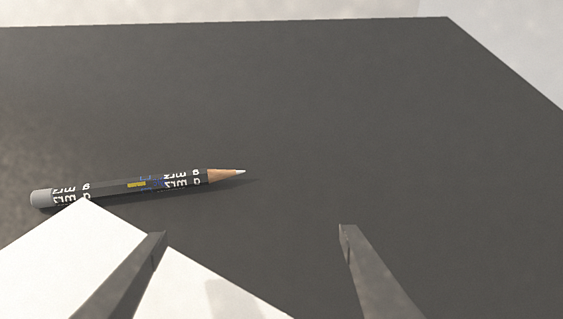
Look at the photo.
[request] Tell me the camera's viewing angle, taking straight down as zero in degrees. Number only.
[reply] 53
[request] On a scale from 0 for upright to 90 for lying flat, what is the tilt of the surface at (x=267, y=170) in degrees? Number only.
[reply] 90
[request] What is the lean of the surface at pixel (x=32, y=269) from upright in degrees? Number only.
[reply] 90
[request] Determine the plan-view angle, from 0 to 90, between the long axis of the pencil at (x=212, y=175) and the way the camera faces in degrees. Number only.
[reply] 78
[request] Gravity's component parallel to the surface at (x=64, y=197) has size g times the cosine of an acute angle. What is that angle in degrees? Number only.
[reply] 30
